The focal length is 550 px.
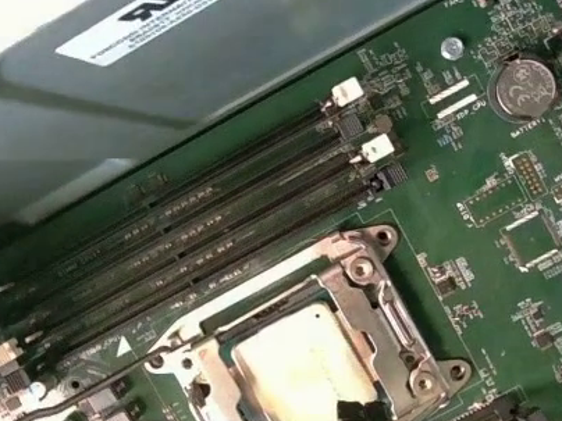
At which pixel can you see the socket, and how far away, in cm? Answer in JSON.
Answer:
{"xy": [420, 375], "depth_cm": 18.9}

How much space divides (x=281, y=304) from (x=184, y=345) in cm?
3.8

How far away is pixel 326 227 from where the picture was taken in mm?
194

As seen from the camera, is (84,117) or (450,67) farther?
(450,67)

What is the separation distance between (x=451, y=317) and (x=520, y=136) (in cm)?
6.9

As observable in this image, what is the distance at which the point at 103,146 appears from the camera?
0.15m

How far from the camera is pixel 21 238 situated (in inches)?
8.19

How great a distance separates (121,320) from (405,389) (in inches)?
4.12

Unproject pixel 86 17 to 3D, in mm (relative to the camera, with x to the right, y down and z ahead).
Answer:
(-26, -26, 76)

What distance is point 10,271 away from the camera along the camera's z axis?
0.21 metres

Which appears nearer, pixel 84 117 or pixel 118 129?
pixel 84 117

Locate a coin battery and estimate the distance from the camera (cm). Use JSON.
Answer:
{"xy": [529, 89], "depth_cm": 17.7}

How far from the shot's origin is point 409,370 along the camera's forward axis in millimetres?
192

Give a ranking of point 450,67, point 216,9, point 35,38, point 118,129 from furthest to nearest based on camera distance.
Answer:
point 450,67 → point 118,129 → point 216,9 → point 35,38

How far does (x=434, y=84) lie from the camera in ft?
0.61

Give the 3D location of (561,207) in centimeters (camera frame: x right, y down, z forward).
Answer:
(9.9, -0.1, 18.6)

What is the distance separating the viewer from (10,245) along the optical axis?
20.9 cm

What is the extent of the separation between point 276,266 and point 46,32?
0.13 m

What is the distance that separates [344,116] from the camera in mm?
189
